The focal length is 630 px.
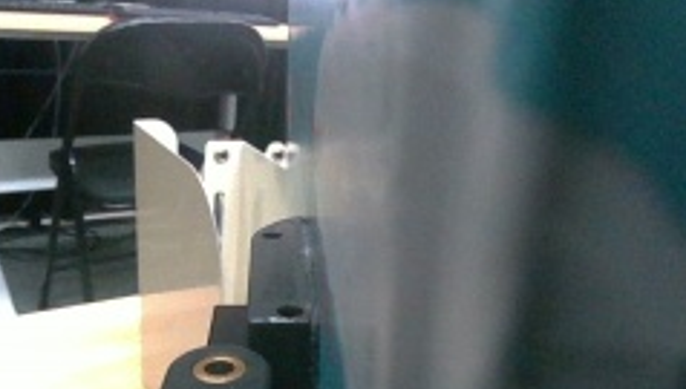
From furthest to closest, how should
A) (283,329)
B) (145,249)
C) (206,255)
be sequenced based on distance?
(145,249) → (206,255) → (283,329)

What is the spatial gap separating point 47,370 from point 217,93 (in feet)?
3.39

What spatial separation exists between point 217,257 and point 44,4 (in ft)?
4.82

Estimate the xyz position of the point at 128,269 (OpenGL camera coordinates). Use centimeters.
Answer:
(-64.6, -22.4, -181.5)

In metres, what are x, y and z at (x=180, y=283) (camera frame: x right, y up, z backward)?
(-0.079, -0.043, -0.294)

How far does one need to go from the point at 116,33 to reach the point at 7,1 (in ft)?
1.53

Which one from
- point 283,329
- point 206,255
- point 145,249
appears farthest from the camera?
point 145,249

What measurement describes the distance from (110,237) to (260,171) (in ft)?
5.92

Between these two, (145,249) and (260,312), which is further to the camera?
(145,249)

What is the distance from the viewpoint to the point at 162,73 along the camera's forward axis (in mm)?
1266

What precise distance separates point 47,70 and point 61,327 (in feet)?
5.24

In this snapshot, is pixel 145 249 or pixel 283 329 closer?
pixel 283 329

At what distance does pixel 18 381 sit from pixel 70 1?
1415mm

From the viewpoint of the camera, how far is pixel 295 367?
0.09 metres

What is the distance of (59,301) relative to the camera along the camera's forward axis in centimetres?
158.7

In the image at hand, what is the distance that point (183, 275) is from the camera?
0.29m

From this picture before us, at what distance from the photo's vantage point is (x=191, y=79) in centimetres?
131.2

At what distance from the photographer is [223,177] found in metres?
0.38

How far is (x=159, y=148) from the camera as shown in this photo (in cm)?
30.2

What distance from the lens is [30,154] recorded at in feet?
5.67

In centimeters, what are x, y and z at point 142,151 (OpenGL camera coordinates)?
(-10.9, 2.3, -33.2)

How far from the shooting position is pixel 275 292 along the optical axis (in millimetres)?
97
